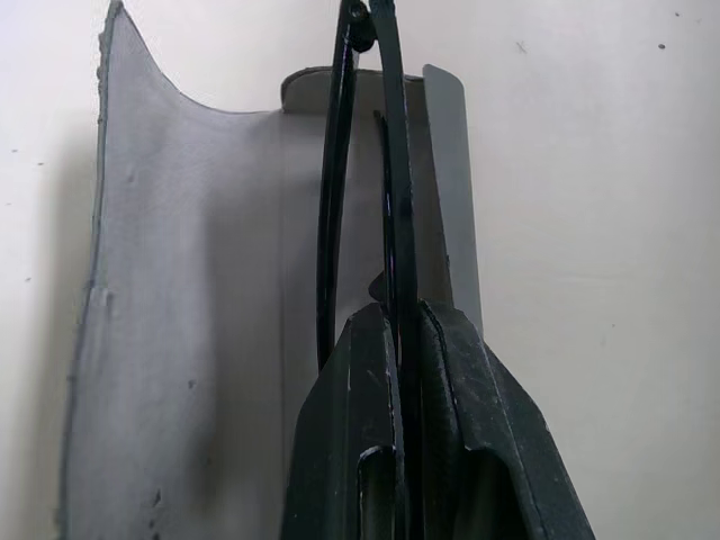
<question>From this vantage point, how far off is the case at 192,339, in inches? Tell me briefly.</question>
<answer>The case at 192,339 appears at a camera distance of 4.7 inches.</answer>
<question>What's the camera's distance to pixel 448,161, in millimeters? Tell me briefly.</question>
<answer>Relative to the camera, pixel 448,161 sits at a depth of 118 millimeters.</answer>
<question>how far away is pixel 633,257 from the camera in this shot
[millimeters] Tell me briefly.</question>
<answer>The estimated depth of pixel 633,257 from the camera is 154 millimeters.</answer>
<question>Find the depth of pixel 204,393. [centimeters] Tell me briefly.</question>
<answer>In this image, the depth of pixel 204,393 is roughly 11.6 centimeters.</answer>
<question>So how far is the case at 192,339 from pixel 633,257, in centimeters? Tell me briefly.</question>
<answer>Straight-line distance, the case at 192,339 to pixel 633,257: 14.8 centimeters.</answer>
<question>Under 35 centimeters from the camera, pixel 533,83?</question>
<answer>yes</answer>
